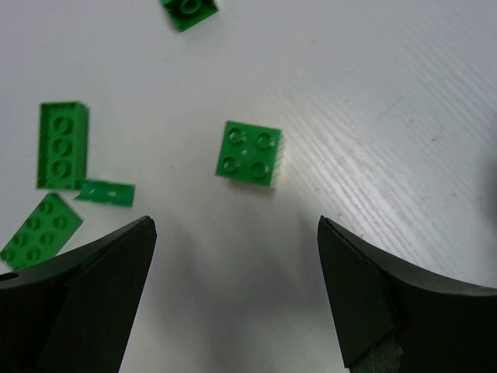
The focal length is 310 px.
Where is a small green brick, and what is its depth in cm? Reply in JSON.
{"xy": [251, 147], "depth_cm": 16.4}
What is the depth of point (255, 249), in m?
0.200
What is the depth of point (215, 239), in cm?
20.5
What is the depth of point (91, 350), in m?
0.091
